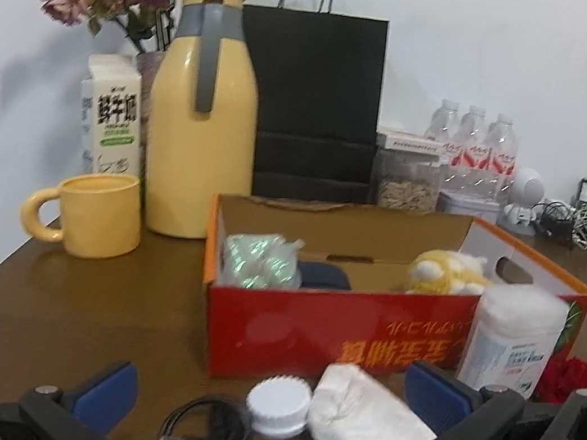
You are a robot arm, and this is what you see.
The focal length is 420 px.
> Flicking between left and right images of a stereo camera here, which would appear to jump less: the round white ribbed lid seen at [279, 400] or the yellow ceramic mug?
the yellow ceramic mug
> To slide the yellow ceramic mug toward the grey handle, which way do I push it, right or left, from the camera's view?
right
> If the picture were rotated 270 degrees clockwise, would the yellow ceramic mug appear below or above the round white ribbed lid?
below
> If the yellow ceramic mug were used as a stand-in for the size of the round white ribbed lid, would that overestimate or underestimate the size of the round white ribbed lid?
overestimate
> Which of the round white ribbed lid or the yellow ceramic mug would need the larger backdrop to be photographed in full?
the yellow ceramic mug
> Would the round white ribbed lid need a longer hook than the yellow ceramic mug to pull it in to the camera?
no
